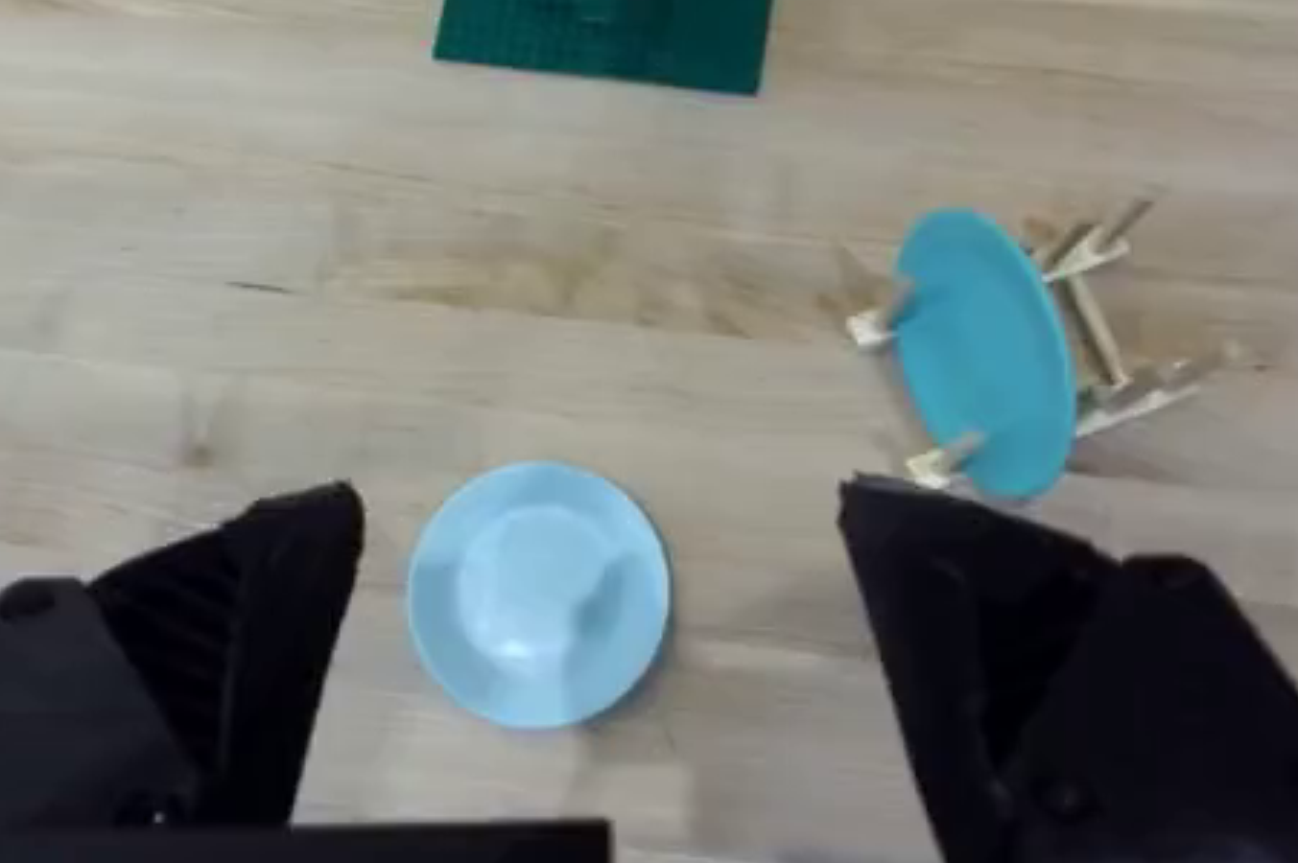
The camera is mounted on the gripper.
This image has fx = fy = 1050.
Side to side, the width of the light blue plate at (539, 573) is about 4.5in.
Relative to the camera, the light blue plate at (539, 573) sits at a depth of 18.1in.
